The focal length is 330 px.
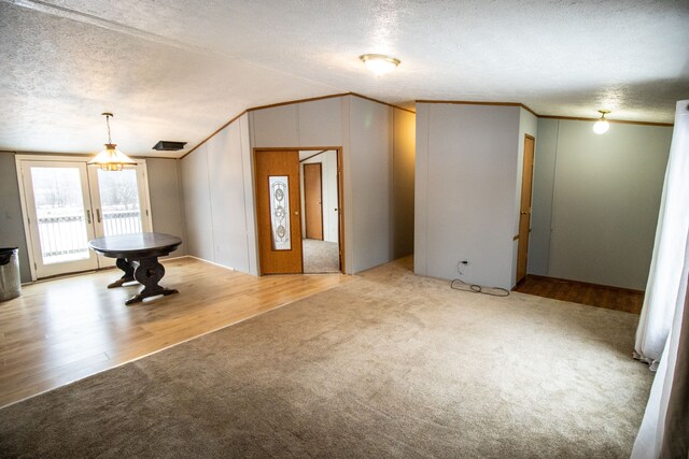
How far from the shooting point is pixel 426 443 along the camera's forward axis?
2037 millimetres

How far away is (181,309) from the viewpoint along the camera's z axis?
4324 millimetres

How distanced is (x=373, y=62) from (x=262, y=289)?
3.47 m

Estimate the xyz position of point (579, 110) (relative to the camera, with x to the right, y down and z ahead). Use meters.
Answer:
(3.15, -1.60, 4.47)

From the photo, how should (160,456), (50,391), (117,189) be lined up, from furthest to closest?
(117,189) → (50,391) → (160,456)

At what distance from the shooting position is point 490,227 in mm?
4816

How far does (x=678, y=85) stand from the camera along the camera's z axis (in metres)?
2.93

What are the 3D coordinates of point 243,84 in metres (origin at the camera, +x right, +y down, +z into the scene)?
(-1.32, -1.90, 4.38)

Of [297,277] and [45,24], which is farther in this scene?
[297,277]

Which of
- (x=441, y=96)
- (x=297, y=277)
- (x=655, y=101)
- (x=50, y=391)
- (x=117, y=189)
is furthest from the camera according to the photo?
(x=117, y=189)

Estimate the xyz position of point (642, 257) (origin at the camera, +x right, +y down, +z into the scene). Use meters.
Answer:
(4.32, 0.41, 4.84)

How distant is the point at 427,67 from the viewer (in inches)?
126

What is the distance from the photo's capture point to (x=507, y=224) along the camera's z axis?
184 inches

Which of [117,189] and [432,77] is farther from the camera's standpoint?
[117,189]

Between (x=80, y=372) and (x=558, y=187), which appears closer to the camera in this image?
(x=80, y=372)

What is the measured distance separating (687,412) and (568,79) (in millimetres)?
2744

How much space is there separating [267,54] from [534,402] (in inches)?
147

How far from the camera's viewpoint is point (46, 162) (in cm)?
583

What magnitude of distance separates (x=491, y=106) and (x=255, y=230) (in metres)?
4.06

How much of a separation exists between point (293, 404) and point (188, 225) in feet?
20.3

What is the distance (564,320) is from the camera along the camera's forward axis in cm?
378

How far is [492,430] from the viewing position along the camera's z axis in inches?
84.1

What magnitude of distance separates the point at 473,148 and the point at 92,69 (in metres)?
4.73
